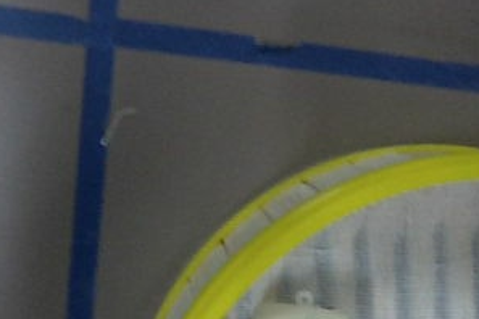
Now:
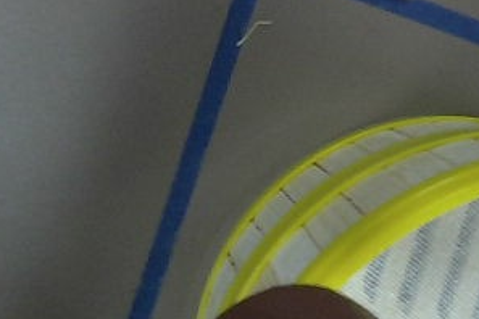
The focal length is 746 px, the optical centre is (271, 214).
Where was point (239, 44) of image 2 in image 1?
[104, 143]
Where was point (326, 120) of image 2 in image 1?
[227, 207]
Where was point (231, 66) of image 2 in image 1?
[99, 170]
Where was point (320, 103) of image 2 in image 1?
[215, 190]
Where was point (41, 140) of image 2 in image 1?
out of view
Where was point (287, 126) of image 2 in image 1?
[183, 224]
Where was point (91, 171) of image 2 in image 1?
out of view
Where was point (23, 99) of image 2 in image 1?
out of view
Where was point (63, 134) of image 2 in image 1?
out of view
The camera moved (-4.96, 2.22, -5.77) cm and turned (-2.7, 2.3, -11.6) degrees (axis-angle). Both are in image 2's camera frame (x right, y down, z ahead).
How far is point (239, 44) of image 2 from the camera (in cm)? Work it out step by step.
Same point in image 1: (104, 143)
Lens distortion: small
With the camera's turn undone = (104, 143) rotated by (2.7, -2.3, 11.6) degrees = (93, 71)
Disparity in x = 93 - 239 = -146 px
Pixels from centre = 93 - 271 = -178 px
Depth = (focal length * move right - pixels from centre * move ahead) / disparity = (746 * (-4.96) - (-178) * (-5.77)) / (-146) = (-3700.16 - 1027.06) / (-146) = -4727.22 / (-146) = 32.4 cm
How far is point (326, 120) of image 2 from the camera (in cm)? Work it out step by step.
Same point in image 1: (227, 207)
Lens distortion: small
With the camera's turn undone = (227, 207) rotated by (2.7, -2.3, 11.6) degrees = (203, 160)
Disparity in x = 203 - 326 = -123 px
Pixels from centre = 203 - 271 = -68 px
Depth = (focal length * move right - pixels from centre * move ahead) / disparity = (746 * (-4.96) - (-68) * (-5.77)) / (-123) = (-3700.16 - 392.36) / (-123) = -4092.52 / (-123) = 33.3 cm
